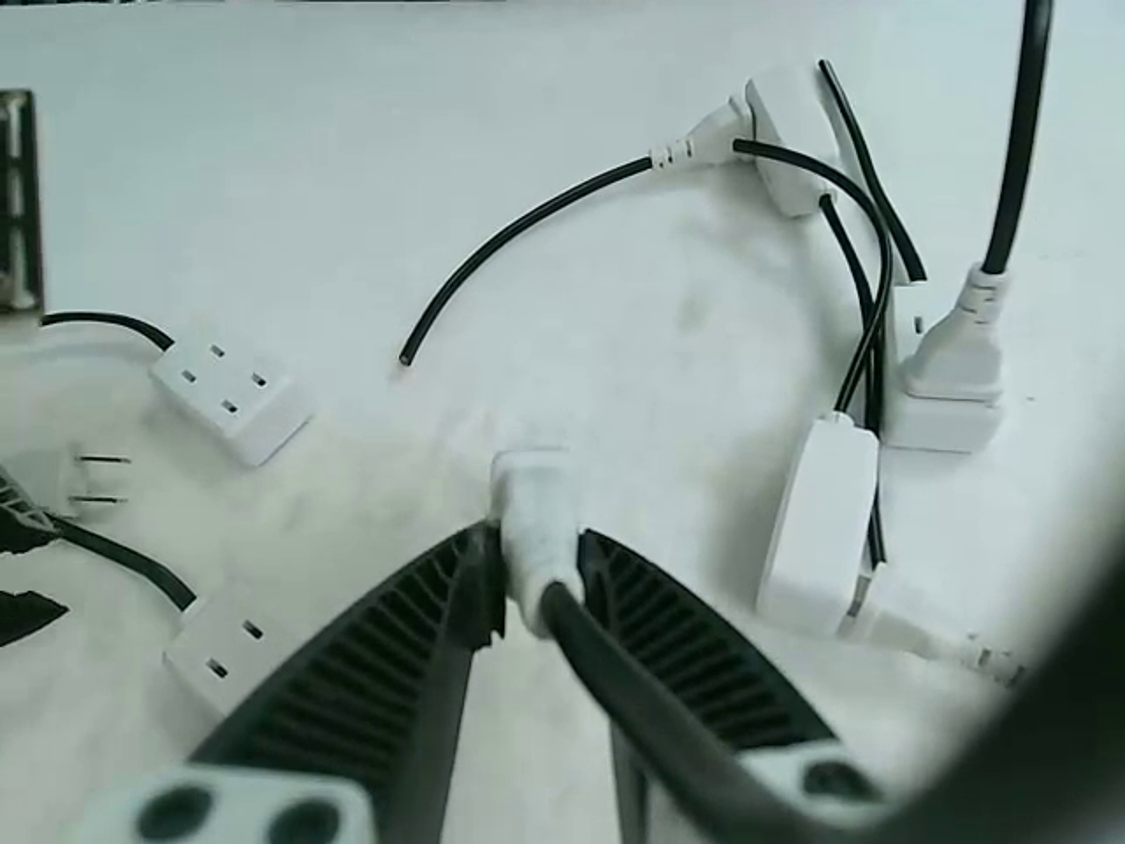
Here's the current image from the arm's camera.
A graduated filter darkens the photo progressively toward its top edge. Which of the white adapter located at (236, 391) or the plug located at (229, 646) gets darkened more?

the white adapter

Would pulling the white adapter to the left bring it closer to the centre of the photo?

no

